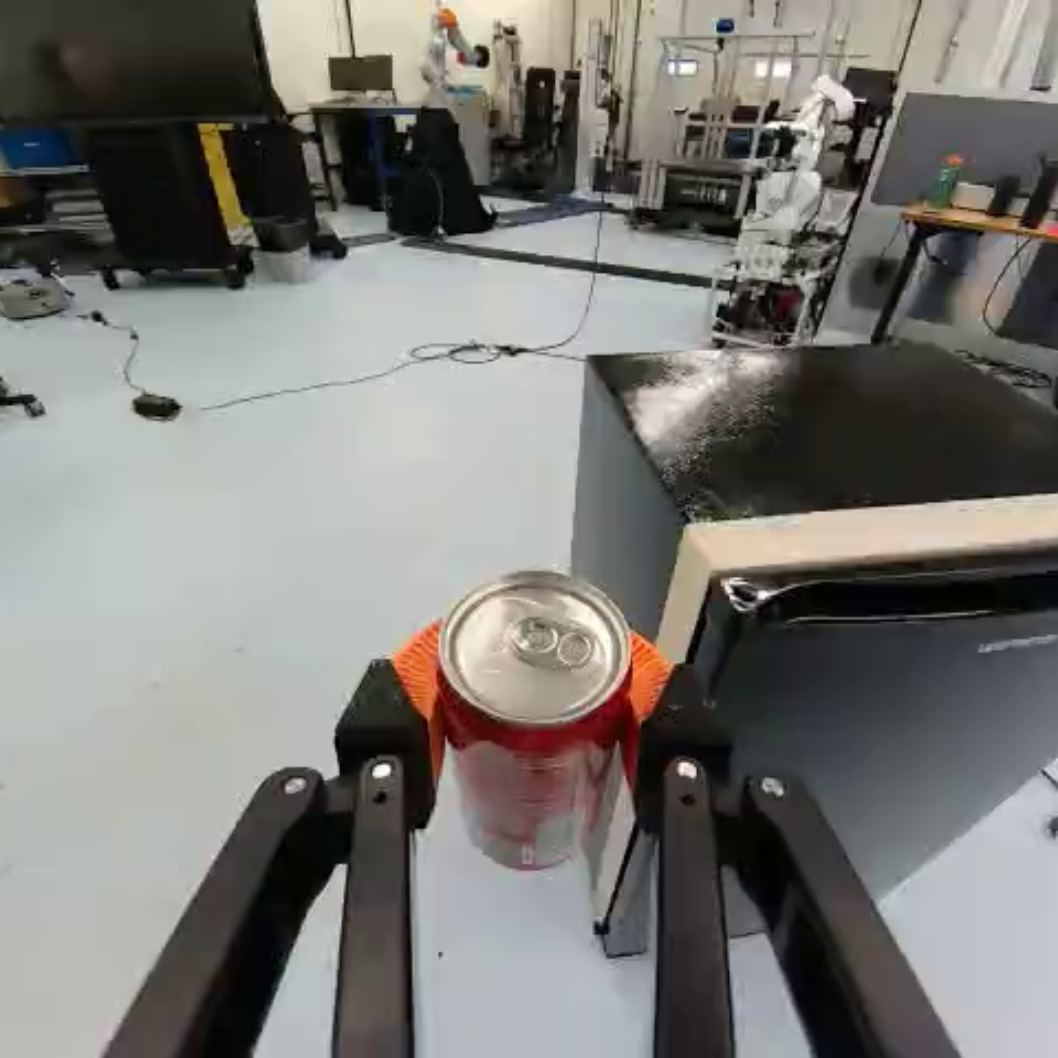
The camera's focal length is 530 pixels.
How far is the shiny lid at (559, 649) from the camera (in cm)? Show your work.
True size ~ 5.9 cm
Edge pixels: (439, 649), (629, 649)
Size in pixels = 629 - 439 = 190 px
Depth = focal length * true size / size in pixels = 530 * 5.9 / 190 = 16.5 cm
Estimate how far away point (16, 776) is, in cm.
98.0
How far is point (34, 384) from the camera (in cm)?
238.6
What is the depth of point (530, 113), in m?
6.872
